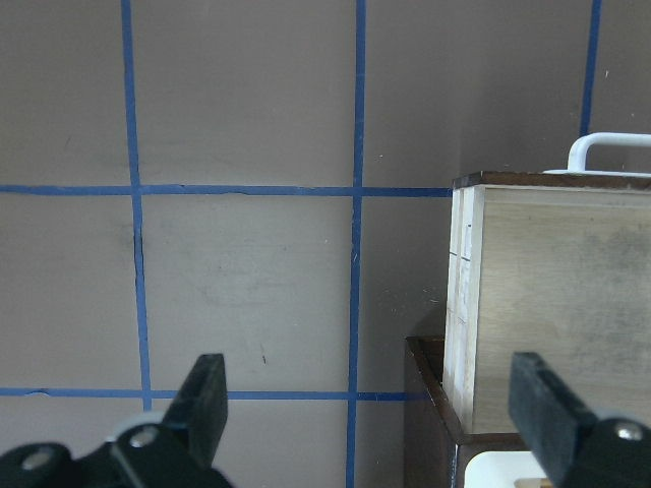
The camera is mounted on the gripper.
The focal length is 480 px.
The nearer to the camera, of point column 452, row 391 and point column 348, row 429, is point column 452, row 391.
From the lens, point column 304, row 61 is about 49.2 cm away.
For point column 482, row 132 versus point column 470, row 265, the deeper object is point column 482, row 132.
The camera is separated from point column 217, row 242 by 52.2 cm.
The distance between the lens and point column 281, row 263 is 52.6 cm.
